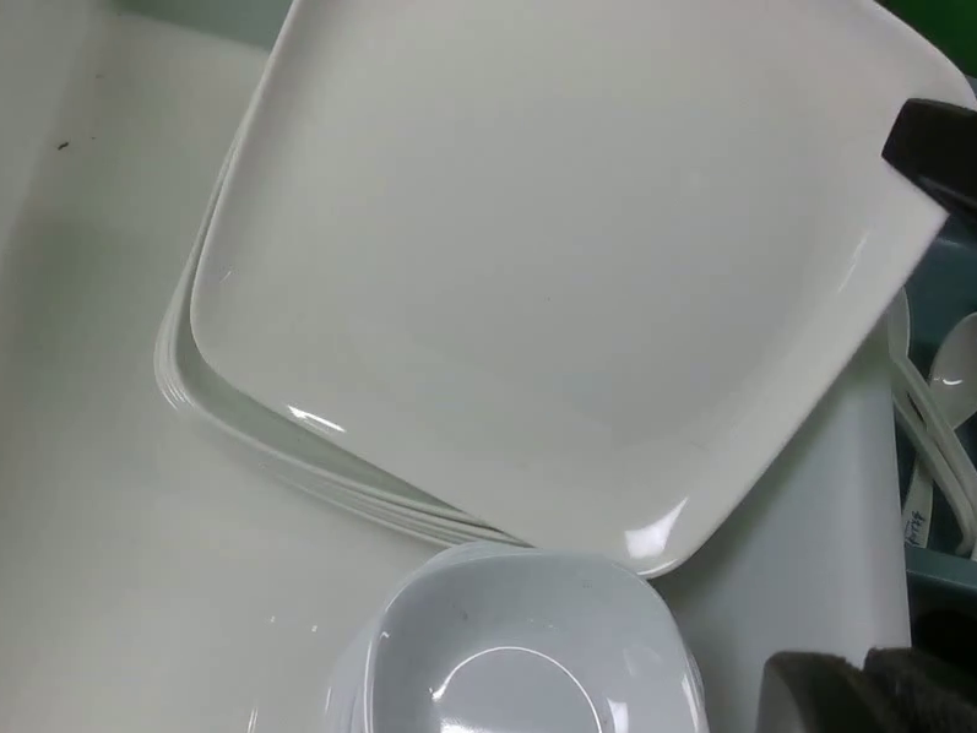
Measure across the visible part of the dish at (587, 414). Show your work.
Real size: about 25.9 cm
Edges: (259, 89), (861, 339)
Apparent size = sqrt((861 - 259)^2 + (339 - 89)^2) = 652 px
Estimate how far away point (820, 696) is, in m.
0.104
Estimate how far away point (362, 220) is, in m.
0.473
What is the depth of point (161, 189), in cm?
56.7
